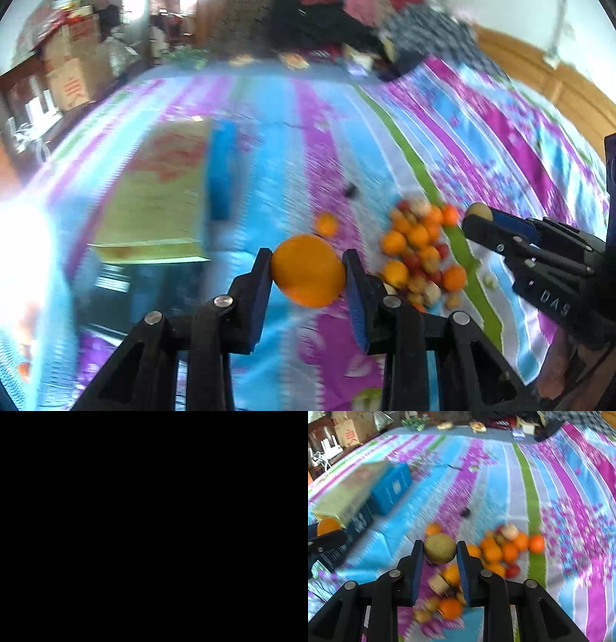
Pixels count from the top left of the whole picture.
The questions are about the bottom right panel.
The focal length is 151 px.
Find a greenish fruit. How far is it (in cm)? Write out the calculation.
Pixel: (440, 548)
Endpoints: (438, 532), (442, 563)
Size in pixels = √((442 - 438)² + (563 - 532)²) = 31 px
True size ≈ 2.3 cm
Distance = focal length × true size / size in pixels = 151 × 2.3 / 31 = 11.2 cm
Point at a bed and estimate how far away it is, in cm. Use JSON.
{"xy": [526, 491], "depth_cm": 43.4}
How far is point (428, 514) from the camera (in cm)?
39.3
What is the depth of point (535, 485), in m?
0.451
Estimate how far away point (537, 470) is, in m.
0.529
